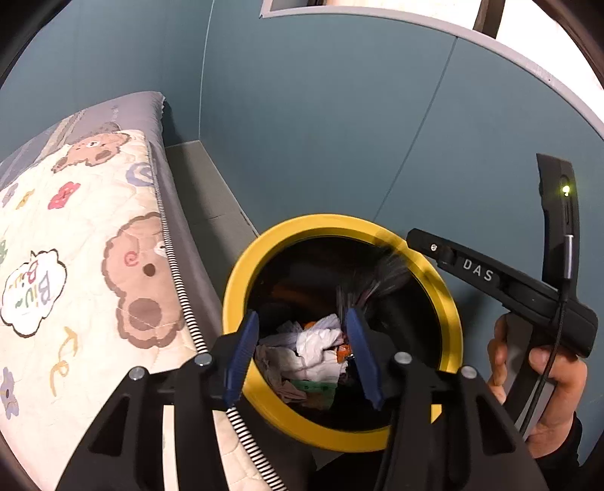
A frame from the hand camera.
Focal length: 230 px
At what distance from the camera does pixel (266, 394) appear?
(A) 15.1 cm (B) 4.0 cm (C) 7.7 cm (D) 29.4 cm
(A)
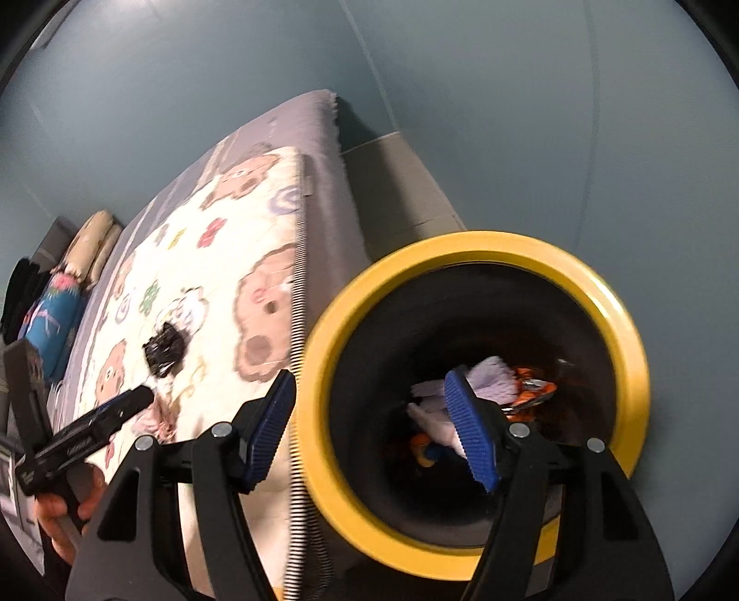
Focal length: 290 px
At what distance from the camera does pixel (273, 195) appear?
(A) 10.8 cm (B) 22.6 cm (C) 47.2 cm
(C)
